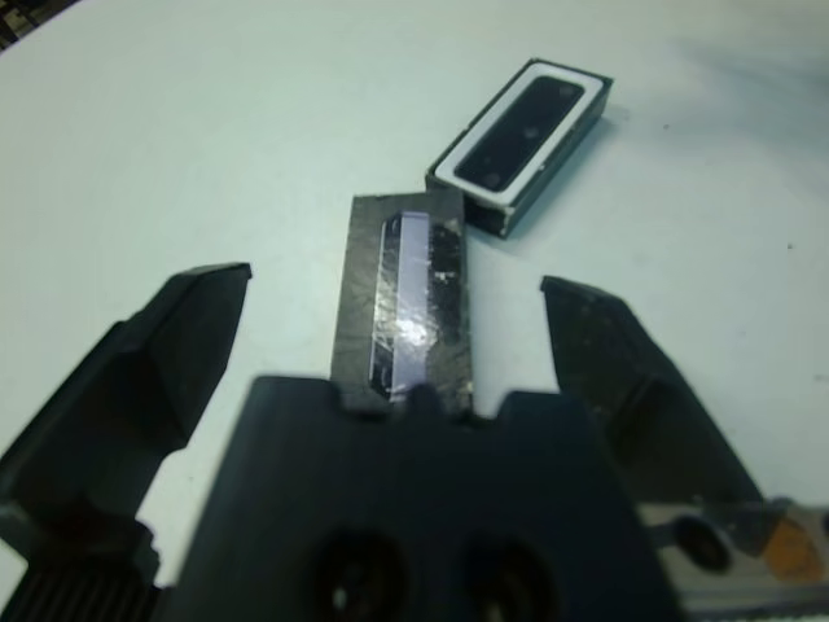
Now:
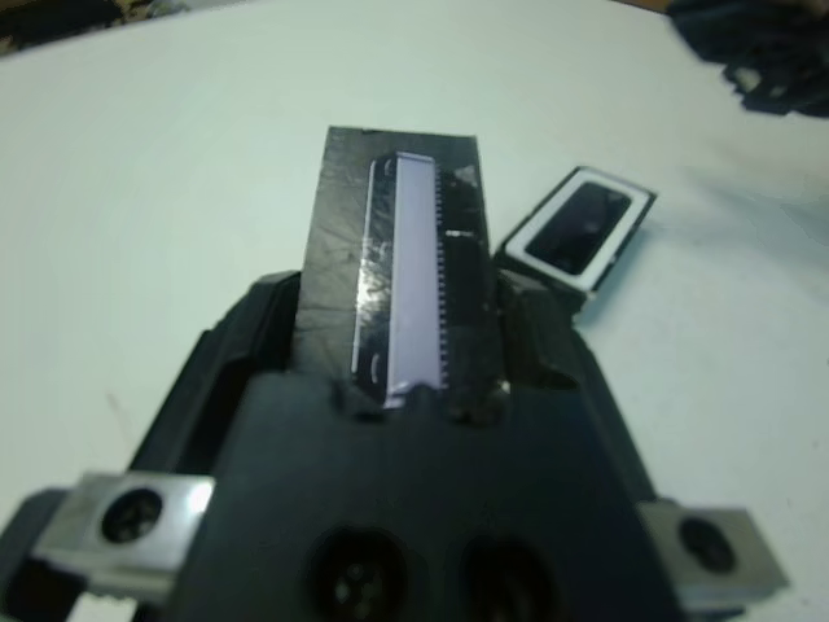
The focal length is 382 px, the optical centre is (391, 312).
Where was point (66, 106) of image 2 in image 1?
[61, 83]
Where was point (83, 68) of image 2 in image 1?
[70, 37]
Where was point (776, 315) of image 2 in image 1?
[737, 201]
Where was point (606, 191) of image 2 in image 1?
[558, 84]
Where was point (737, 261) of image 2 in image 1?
[709, 142]
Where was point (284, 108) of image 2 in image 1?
[247, 41]
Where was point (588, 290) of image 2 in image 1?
[507, 206]
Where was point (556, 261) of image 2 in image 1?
[484, 178]
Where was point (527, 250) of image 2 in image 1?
[457, 171]
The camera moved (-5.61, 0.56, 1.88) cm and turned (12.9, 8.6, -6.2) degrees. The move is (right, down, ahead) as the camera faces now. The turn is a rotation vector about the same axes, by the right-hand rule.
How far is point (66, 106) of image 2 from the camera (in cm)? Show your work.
Match in image 1: (61, 83)
Lens distortion: too large to triangulate
Depth ≈ 30.0 cm
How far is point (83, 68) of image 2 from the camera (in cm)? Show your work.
Match in image 1: (70, 37)
Lens distortion: too large to triangulate
Depth ≈ 35.2 cm
